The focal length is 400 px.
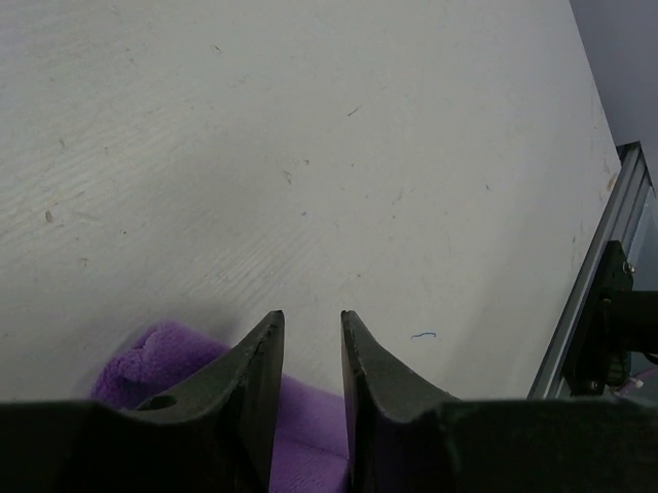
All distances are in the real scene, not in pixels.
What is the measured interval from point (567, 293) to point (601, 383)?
100 mm

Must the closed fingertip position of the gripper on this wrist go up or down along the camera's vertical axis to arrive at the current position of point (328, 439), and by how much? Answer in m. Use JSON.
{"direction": "down", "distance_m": 0.068}

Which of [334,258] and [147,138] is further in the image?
[334,258]

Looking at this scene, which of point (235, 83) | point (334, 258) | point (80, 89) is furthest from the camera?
point (334, 258)

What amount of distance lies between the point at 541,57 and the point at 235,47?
1.132 ft

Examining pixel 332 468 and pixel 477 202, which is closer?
pixel 332 468

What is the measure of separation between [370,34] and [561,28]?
31.8cm

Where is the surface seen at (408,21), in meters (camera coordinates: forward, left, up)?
(0.269, -0.049, 0.155)

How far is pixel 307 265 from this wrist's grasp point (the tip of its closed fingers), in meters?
0.059

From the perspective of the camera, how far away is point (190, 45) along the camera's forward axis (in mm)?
174

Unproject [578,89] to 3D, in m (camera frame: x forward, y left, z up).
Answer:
(0.455, -0.279, 0.184)

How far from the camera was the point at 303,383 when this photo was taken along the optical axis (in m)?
0.196

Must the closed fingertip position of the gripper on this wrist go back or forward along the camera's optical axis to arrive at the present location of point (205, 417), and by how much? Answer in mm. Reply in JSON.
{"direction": "back", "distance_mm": 91}

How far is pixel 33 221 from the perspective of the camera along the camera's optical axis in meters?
0.135

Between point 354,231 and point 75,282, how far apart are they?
135mm

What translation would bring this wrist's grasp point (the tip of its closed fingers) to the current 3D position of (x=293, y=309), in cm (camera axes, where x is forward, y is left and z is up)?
(4.9, 1.3, -0.5)

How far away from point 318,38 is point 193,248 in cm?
13.6

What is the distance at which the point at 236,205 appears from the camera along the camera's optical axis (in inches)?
7.17

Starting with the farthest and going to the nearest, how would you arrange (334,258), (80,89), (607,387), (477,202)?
(607,387)
(477,202)
(334,258)
(80,89)

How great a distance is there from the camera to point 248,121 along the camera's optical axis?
0.189 metres

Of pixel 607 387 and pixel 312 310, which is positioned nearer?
pixel 312 310

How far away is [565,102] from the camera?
0.431m

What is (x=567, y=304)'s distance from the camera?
0.405m

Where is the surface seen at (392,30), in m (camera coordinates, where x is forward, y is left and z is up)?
(0.259, -0.037, 0.143)

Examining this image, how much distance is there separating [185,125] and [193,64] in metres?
0.029

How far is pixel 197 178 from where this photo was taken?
0.172 m

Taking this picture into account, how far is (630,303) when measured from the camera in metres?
0.398
